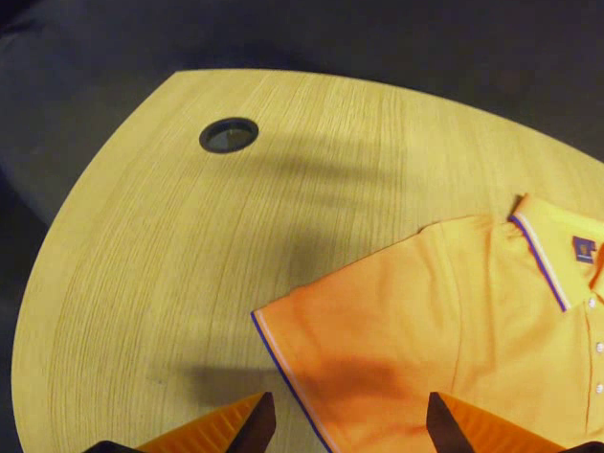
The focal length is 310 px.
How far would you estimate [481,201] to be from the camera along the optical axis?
24.7cm

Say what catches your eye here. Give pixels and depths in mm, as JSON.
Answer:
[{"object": "orange shirt", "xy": [494, 337], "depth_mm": 174}, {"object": "wooden table", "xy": [170, 252], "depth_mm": 213}]

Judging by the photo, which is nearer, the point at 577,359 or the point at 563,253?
the point at 577,359

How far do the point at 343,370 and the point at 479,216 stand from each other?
18.4cm

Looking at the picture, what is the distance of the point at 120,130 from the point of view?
29.5cm

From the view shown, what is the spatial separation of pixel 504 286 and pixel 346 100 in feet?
0.888

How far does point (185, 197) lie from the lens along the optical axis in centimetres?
24.0

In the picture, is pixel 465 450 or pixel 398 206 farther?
pixel 398 206

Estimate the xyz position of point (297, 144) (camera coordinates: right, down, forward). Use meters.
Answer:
(-0.006, -0.086, 0.274)

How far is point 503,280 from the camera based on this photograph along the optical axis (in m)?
0.200

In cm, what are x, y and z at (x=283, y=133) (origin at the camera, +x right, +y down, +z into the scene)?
(-2.0, -10.1, 28.2)

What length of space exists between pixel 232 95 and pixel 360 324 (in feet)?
1.000

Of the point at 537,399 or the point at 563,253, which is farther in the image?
the point at 563,253

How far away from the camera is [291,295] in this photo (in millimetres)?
194

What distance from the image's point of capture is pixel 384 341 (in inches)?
6.90

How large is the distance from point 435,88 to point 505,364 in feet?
1.136

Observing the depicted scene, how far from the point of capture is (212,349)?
17.6cm

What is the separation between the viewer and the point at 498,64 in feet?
0.816
